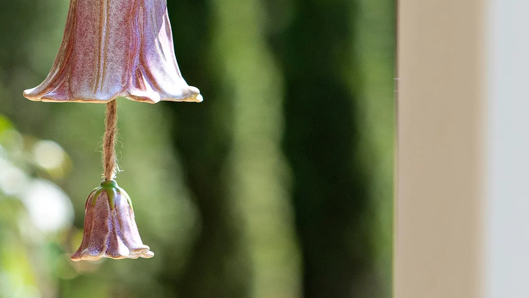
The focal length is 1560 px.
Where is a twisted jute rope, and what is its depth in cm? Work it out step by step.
Position in the image: (110, 140)
Opposite edges: (109, 180), (113, 98)
Span in the image = sqrt((113 - 109)**2 + (180 - 98)**2) = 82 px
True span ~ 4.4 cm
Depth = focal length * true span / span in the image = 1560 * 4.4 / 82 = 83.7 cm
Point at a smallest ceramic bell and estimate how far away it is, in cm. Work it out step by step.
Position in the image: (110, 227)
Opposite edges: (105, 181), (113, 257)
Span in the image = sqrt((113 - 105)**2 + (257 - 181)**2) = 76 px
True span ~ 4.0 cm
Depth = focal length * true span / span in the image = 1560 * 4.0 / 76 = 82.1 cm
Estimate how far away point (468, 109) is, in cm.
62.7
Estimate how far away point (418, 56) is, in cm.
66.0
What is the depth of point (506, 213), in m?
0.620
